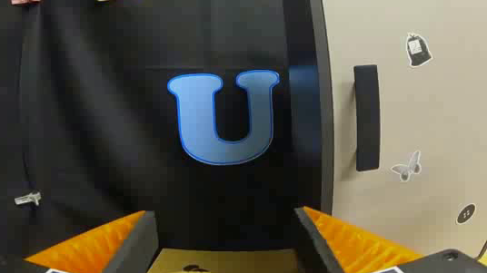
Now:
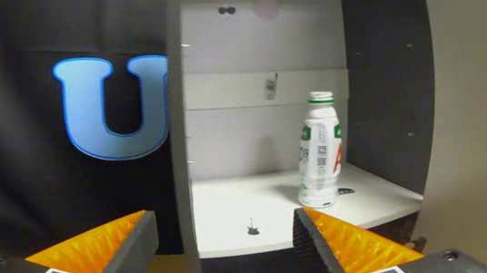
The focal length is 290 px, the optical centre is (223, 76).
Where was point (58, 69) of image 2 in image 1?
[172, 84]
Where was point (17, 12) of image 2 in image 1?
[129, 33]
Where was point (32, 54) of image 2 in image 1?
[147, 72]
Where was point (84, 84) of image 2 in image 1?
[196, 98]
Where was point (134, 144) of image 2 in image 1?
[241, 150]
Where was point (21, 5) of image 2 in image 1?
[132, 27]
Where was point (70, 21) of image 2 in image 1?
[181, 41]
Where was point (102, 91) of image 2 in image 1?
[213, 103]
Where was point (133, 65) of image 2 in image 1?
[241, 80]
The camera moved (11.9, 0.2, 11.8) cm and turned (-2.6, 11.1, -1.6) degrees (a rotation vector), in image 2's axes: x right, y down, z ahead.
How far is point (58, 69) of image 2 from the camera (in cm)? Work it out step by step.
In image 1: (172, 84)
Lens distortion: too large to triangulate
Depth by eye ≈ 63.2 cm
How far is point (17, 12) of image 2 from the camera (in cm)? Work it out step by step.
In image 1: (129, 33)
Lens distortion: too large to triangulate
Depth by eye ≈ 60.6 cm
